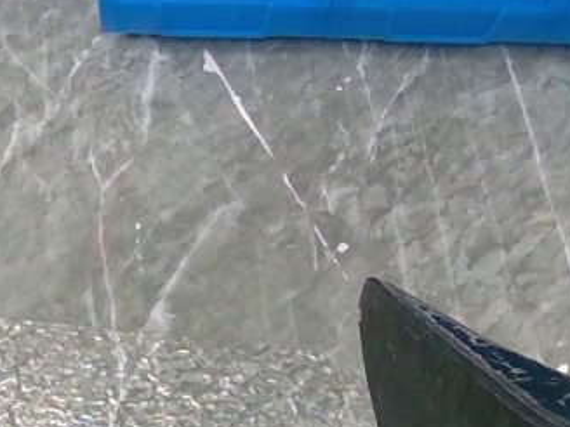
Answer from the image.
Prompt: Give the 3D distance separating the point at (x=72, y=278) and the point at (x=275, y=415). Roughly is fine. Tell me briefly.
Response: They're about 144 mm apart.

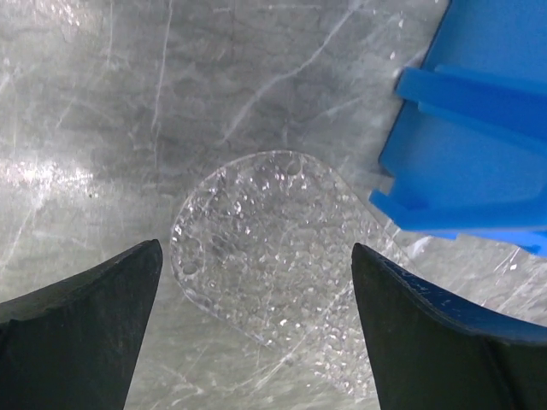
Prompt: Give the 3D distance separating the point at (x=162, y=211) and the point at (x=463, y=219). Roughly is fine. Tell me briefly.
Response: They're about 146 mm apart.

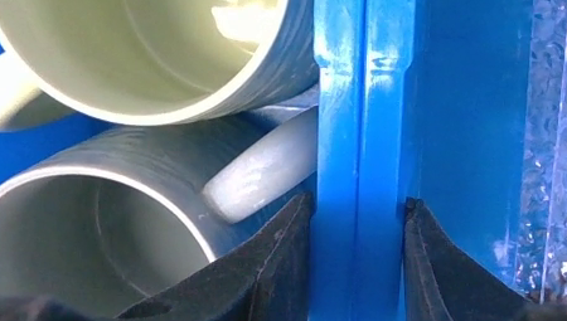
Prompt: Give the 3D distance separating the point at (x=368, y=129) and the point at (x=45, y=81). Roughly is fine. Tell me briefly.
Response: They're about 94 mm apart.

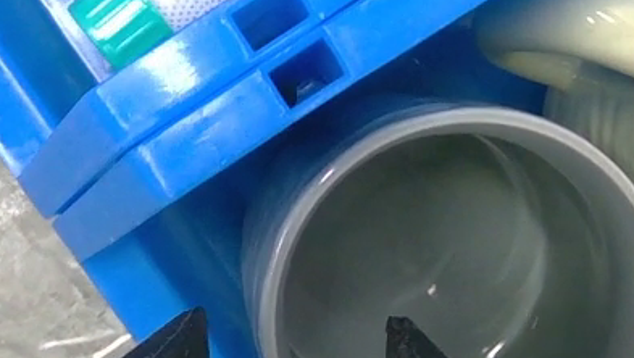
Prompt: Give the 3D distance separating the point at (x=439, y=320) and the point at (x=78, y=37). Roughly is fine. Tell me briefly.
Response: They're about 142 mm apart.

